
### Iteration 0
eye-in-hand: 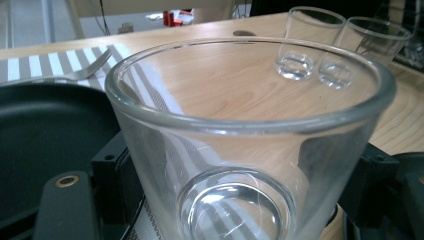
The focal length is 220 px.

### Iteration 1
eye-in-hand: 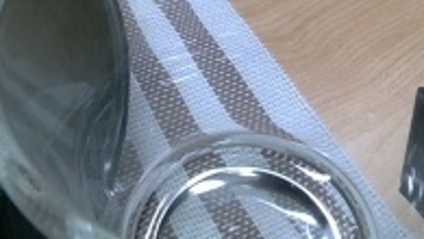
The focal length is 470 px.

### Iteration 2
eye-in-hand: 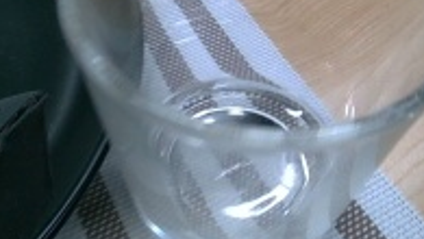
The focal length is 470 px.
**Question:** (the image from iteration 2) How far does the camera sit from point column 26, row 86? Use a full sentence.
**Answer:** Point column 26, row 86 appears at a camera distance of 16.5 centimetres.

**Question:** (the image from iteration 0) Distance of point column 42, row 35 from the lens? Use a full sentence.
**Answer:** Point column 42, row 35 is at a depth of 178.0 centimetres.

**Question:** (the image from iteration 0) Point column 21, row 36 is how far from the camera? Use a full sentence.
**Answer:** Point column 21, row 36 has a depth from the camera of 172.6 centimetres.

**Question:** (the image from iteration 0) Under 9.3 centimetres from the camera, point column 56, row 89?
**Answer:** no

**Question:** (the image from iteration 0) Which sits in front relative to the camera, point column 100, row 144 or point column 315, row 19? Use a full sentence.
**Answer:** In the depth comparison of point column 100, row 144 and point column 315, row 19, the closer one is point column 100, row 144.

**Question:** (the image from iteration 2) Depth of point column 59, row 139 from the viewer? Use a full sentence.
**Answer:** Point column 59, row 139 appears at a camera distance of 14.6 centimetres.

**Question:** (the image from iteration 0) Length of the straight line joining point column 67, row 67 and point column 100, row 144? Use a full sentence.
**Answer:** The distance of point column 67, row 67 from point column 100, row 144 is about 16.8 centimetres.

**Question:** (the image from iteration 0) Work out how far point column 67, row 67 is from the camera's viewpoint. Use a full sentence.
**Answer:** From where the picture was taken, point column 67, row 67 is about 28.7 centimetres away.

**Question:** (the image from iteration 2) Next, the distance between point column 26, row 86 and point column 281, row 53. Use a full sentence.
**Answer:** The Euclidean distance from point column 26, row 86 to point column 281, row 53 measures 9.6 centimetres.

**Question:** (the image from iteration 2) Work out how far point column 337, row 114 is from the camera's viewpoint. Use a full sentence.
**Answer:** Seen from the camera, point column 337, row 114 lies at a depth of 16.8 centimetres.

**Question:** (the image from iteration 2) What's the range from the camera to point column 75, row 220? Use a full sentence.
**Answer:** Point column 75, row 220 sits 14.7 centimetres from the camera.

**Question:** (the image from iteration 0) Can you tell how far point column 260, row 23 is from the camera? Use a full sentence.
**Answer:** The range from the camera to point column 260, row 23 is 50.1 centimetres.

